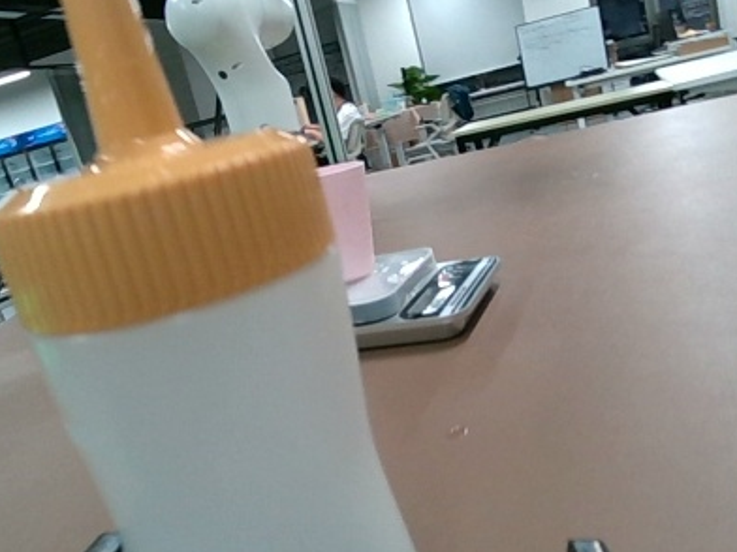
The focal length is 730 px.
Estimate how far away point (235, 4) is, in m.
1.057
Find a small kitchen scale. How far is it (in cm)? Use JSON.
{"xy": [416, 299], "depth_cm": 52.8}
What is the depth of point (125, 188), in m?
0.092
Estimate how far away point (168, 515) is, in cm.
10.6
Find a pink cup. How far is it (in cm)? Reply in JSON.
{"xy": [346, 190], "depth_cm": 52.8}
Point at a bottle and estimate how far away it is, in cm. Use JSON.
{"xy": [173, 280], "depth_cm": 9.5}
